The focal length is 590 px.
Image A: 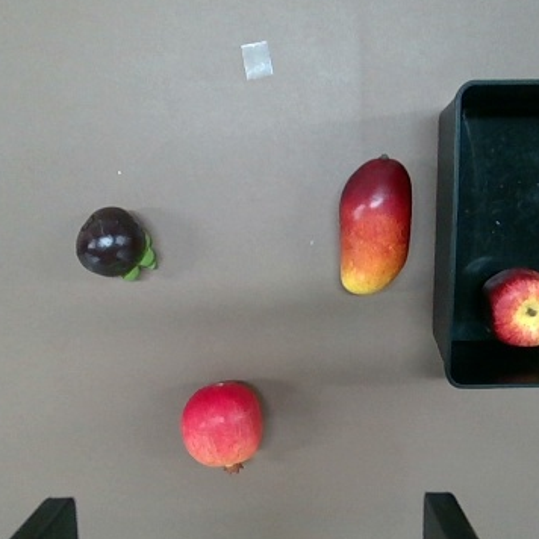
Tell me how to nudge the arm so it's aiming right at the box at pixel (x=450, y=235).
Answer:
Right: 13.5cm; up: 7.6cm
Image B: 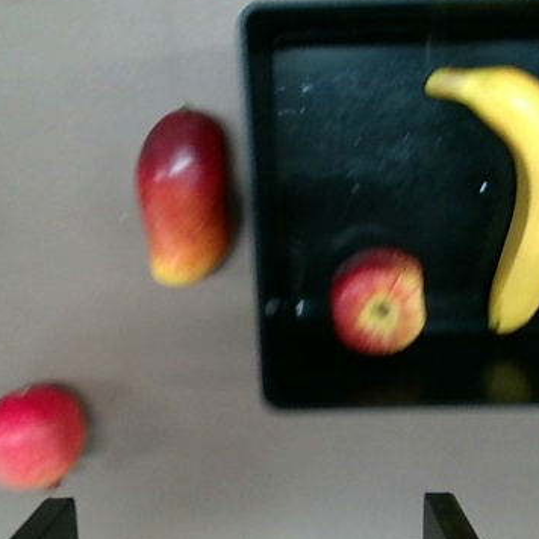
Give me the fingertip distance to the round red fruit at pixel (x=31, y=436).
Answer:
33.1cm
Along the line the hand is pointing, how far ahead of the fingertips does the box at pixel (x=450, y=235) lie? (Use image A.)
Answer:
30.4cm
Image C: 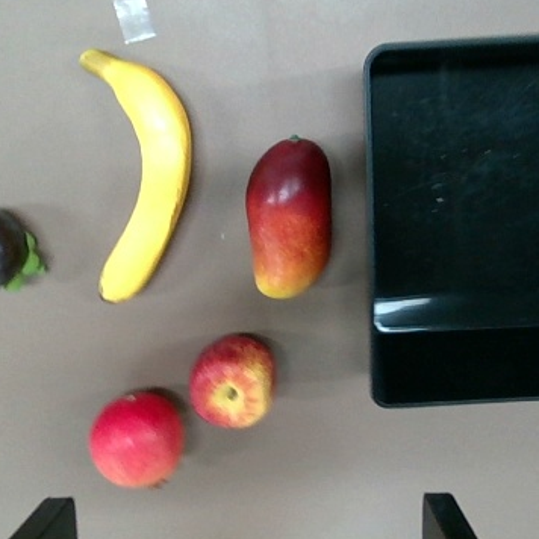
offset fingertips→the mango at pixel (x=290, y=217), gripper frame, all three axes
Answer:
Right: 0.9cm; up: 8.9cm; forward: 25.5cm
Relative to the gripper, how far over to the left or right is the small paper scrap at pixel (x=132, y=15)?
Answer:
Left: 10.3cm
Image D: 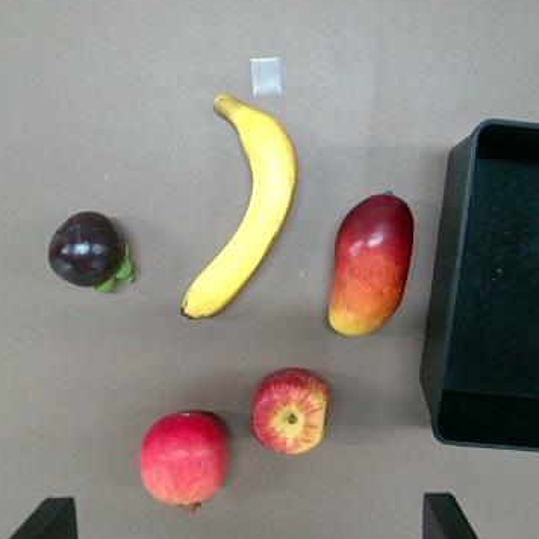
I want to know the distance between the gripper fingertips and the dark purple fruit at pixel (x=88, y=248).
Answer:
35.0cm
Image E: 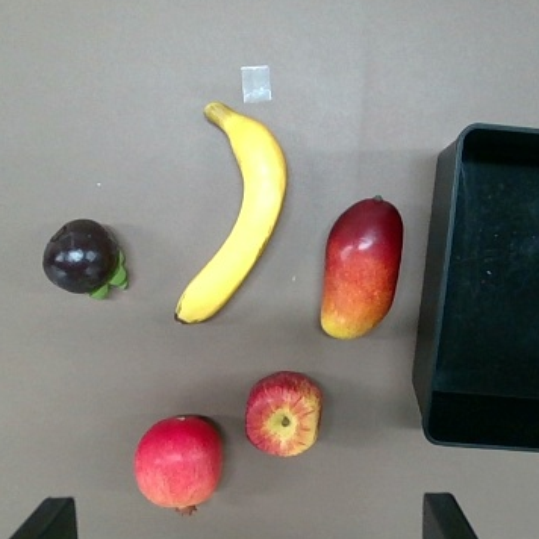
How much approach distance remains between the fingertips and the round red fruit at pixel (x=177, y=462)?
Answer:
31.6cm
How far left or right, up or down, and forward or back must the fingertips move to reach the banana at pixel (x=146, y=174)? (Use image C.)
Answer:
Left: 9.5cm; up: 12.0cm; forward: 27.1cm
